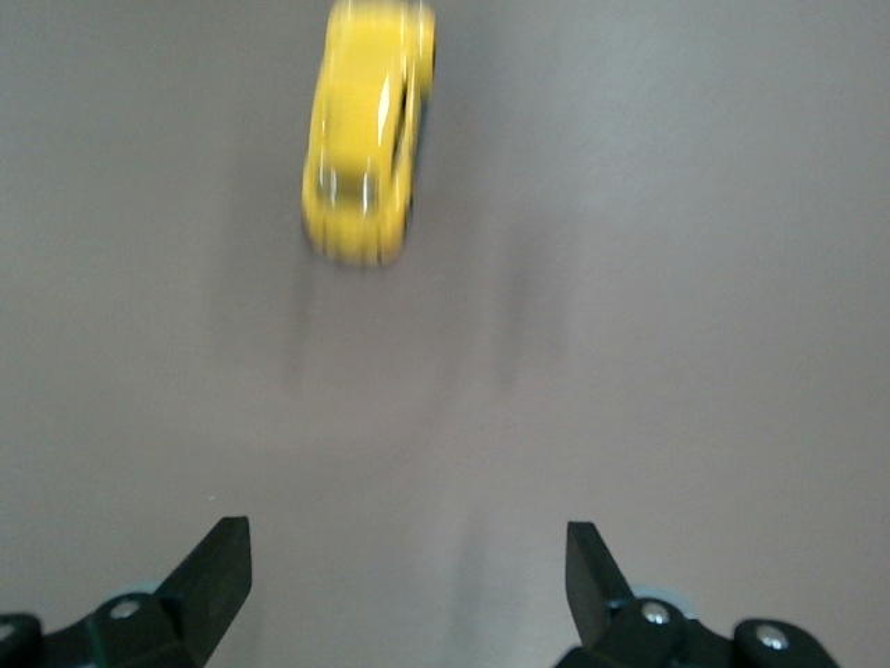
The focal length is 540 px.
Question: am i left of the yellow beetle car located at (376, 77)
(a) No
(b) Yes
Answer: a

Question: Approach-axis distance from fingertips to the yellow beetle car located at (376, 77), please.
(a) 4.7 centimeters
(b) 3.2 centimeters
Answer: a

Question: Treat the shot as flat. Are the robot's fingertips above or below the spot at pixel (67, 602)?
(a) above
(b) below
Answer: a

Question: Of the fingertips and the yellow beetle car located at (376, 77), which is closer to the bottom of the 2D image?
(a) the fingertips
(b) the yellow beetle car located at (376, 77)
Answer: a

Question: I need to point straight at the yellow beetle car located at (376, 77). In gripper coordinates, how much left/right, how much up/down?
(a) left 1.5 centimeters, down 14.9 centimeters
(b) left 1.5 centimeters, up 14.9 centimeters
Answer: b

